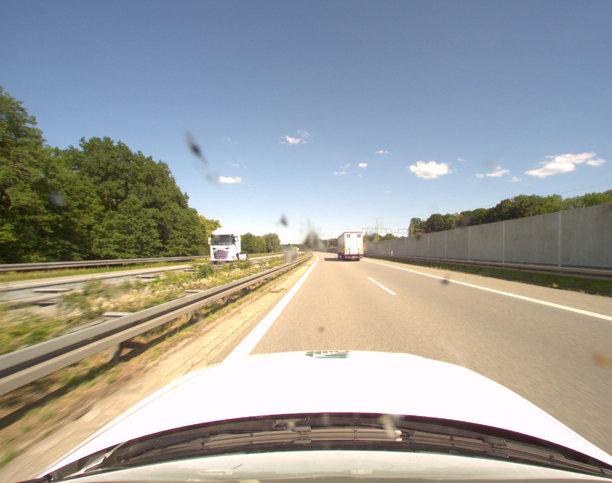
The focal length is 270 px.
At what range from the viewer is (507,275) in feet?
43.0

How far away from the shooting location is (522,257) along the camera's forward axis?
1434 centimetres

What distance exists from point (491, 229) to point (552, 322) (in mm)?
14403

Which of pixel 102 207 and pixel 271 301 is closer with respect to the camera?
pixel 271 301

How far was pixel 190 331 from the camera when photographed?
5062mm

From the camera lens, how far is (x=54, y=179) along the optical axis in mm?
37231

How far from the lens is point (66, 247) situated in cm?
4245

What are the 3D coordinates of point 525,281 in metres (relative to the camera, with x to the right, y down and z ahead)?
(9.99, 1.79, 11.53)

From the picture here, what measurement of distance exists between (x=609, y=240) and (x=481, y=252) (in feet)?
28.4

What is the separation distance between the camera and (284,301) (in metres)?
8.29

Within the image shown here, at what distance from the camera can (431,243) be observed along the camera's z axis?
27.3m

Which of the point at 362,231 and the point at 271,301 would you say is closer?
the point at 271,301

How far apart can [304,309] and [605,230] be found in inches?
488

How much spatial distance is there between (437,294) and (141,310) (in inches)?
334

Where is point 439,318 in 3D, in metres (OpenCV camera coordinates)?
(2.98, 1.68, 5.75)

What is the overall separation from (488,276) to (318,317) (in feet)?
41.4

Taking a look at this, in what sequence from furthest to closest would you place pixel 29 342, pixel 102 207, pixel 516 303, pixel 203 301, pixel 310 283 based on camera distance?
pixel 102 207
pixel 310 283
pixel 516 303
pixel 203 301
pixel 29 342

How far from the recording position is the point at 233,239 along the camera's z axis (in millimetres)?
31719

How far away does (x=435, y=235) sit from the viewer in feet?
86.0

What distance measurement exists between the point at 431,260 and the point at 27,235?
163 feet

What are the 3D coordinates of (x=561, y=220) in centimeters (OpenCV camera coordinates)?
(1198, -97, 1183)

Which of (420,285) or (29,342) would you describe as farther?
(420,285)

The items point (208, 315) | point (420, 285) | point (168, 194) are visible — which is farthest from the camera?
point (168, 194)
